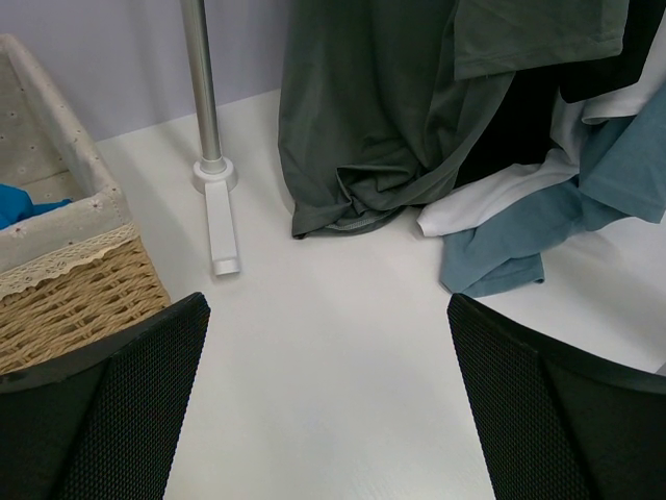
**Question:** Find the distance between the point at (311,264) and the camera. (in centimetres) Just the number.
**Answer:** 48

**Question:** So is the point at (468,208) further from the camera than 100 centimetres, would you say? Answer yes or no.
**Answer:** No

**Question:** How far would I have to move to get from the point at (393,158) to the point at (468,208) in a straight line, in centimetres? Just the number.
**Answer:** 12

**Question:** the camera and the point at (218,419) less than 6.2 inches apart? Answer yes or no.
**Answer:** No

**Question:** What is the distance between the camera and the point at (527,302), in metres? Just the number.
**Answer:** 0.46

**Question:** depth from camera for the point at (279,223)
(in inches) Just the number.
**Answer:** 21

